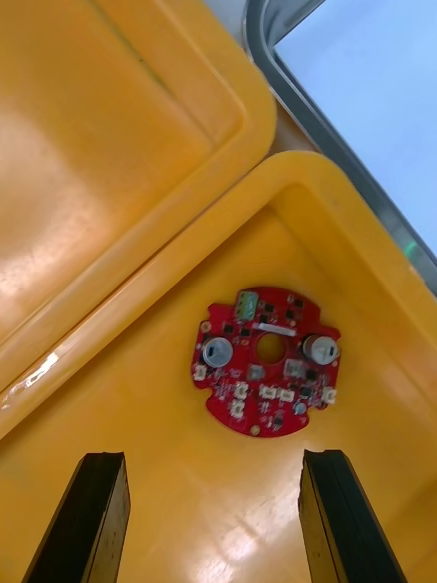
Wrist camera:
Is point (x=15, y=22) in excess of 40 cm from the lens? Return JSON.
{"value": false}
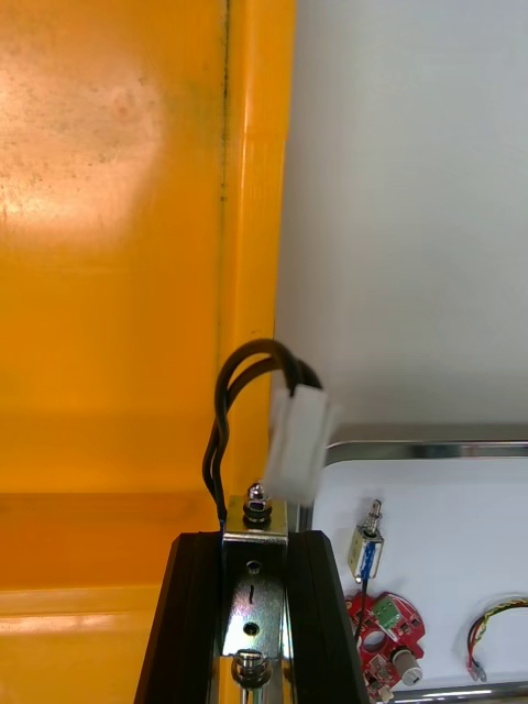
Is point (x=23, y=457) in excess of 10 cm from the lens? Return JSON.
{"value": true}
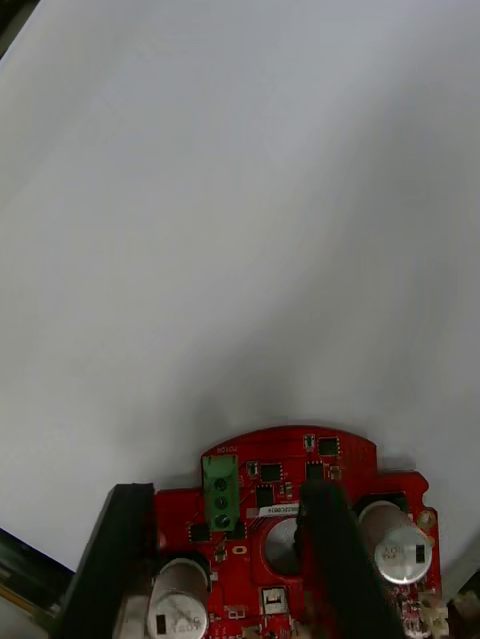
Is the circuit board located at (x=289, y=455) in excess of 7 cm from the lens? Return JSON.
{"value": true}
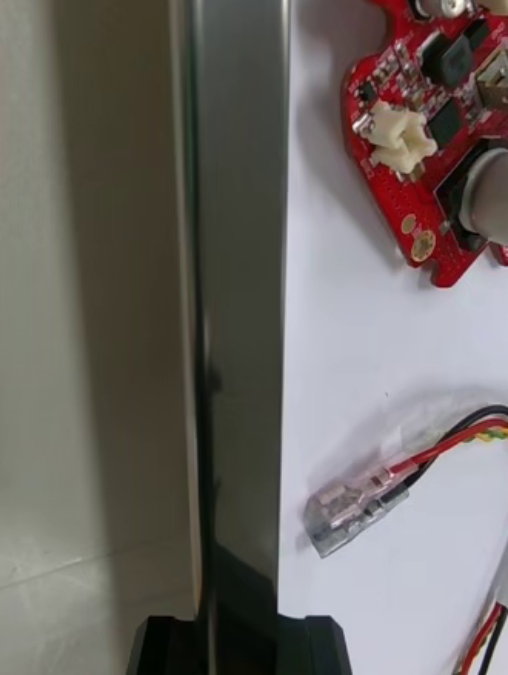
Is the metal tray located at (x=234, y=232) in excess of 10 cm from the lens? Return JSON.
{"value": false}
